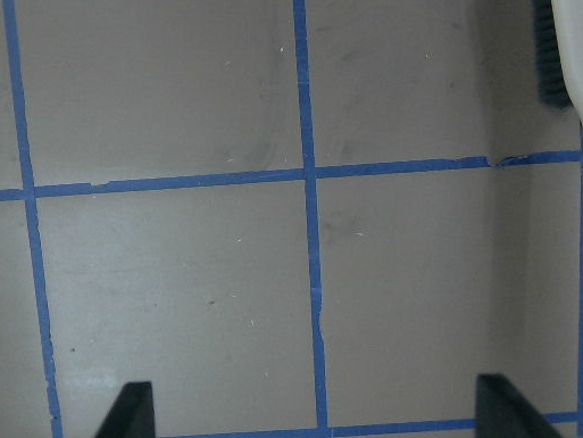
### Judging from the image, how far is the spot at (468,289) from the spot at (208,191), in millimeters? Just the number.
245

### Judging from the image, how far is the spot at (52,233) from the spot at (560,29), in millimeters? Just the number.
442

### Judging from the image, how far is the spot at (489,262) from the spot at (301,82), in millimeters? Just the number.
227

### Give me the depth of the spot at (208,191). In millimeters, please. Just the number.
454

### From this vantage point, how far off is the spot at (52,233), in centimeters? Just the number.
45.5

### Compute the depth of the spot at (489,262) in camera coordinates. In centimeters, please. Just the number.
47.2

